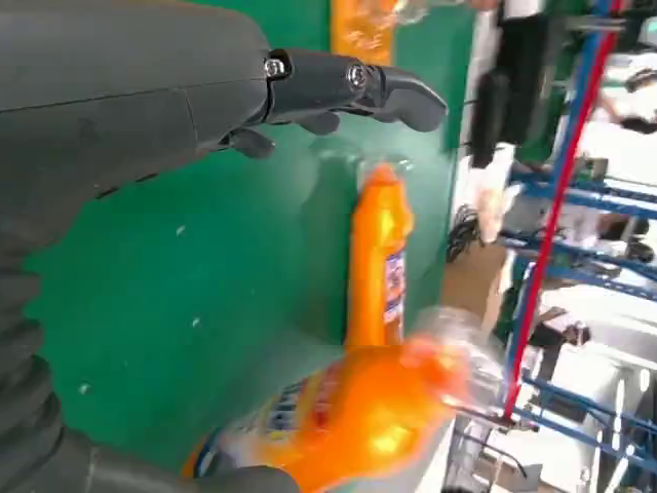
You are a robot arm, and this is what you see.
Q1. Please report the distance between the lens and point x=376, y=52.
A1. About 0.472 metres from the camera.

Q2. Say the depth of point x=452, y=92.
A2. Its depth is about 0.729 metres.

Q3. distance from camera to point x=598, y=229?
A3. About 2.437 metres from the camera.

